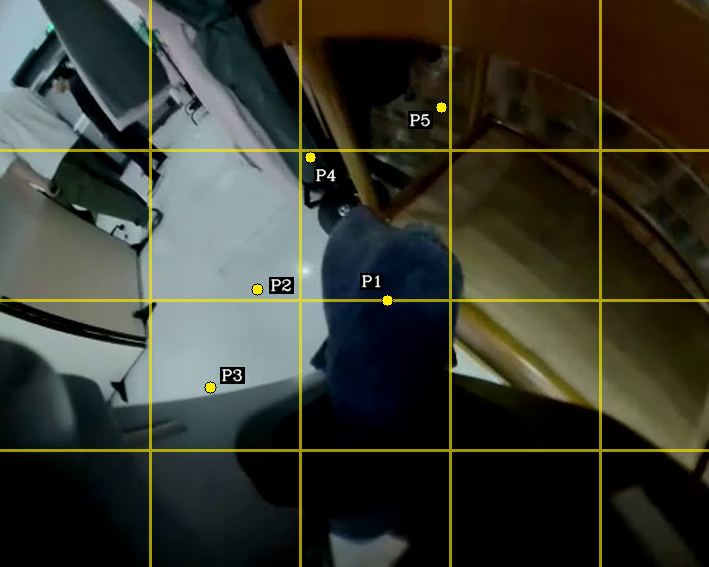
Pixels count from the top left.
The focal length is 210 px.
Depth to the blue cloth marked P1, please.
71 millimeters
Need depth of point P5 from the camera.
358 millimeters
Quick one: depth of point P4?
516 millimeters
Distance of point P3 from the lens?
817 millimeters
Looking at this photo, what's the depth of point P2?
871 millimeters
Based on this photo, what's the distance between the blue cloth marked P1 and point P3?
1075 millimeters
